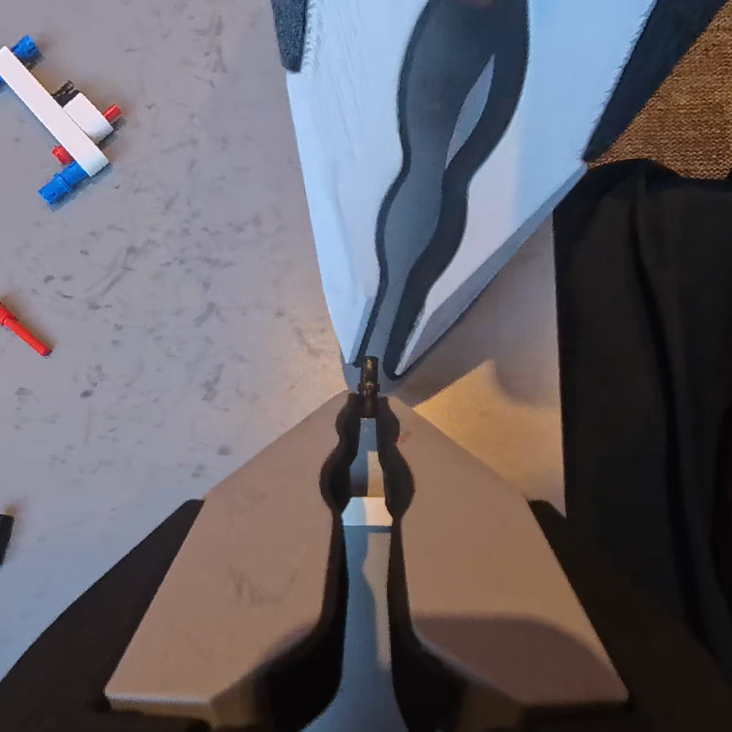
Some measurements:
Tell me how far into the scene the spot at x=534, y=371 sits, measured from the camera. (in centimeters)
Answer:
Close to 16.3 centimeters.
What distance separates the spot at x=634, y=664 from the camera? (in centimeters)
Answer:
Close to 6.2 centimeters.
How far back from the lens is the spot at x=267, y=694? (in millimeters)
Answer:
61 millimeters.
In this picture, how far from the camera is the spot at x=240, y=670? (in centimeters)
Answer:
Depth: 6.2 centimeters.
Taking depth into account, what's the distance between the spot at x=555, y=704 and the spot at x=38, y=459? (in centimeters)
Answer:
16.2 centimeters or so.
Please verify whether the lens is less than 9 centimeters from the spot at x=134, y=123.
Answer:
no
